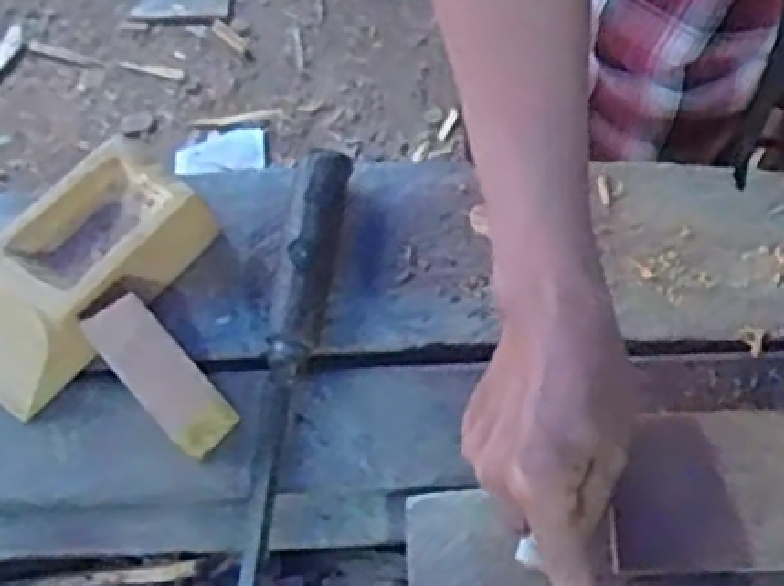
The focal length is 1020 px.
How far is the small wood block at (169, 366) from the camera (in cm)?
52.3
